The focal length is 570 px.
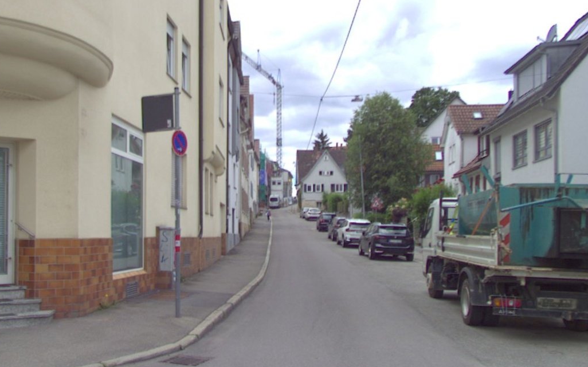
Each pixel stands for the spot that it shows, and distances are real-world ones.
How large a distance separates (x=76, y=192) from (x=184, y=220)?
6788 millimetres

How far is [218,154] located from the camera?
1933cm

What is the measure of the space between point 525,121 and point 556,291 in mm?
18508

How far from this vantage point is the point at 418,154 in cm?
4877

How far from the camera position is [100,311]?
9069 mm

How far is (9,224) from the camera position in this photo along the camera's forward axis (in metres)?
8.21

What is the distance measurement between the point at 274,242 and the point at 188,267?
81.2 feet

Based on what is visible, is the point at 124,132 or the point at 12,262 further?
the point at 124,132

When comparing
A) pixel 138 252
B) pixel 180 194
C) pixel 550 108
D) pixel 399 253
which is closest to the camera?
pixel 138 252

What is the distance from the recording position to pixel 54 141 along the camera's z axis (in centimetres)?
831

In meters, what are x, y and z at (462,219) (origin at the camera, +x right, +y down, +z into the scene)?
(3.09, 0.68, 11.25)

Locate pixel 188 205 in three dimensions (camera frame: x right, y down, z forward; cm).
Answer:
(-295, 58, 1573)

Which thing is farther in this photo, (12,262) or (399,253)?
(399,253)

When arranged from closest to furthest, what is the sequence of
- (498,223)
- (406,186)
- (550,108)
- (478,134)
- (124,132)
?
(498,223), (124,132), (550,108), (478,134), (406,186)

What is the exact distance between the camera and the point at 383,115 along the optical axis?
163ft

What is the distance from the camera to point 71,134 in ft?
27.8

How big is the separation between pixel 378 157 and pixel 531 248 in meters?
39.4

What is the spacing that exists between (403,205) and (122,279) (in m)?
31.7

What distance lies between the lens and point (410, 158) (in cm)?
4788

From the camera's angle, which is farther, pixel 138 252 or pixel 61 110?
pixel 138 252

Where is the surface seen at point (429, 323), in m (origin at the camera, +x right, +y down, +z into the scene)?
(2.18, 2.24, 9.67)

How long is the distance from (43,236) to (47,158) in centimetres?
116

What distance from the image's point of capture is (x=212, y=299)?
1144 cm
